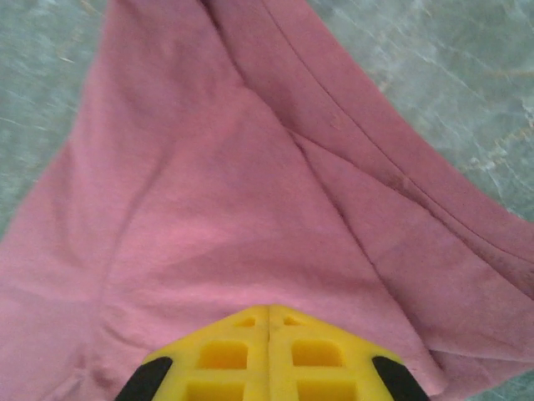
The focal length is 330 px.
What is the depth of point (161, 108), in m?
0.16
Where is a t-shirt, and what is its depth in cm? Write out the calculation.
Location: (217, 192)
Endpoints: (25, 200), (492, 200)
Apparent size = 492 − 25 = 467 px
True size ≈ 23.6 cm
Distance = focal length × true size ÷ apparent size = 330 × 23.6 ÷ 467 = 16.7 cm
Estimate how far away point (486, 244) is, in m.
0.14
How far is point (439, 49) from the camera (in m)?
0.13
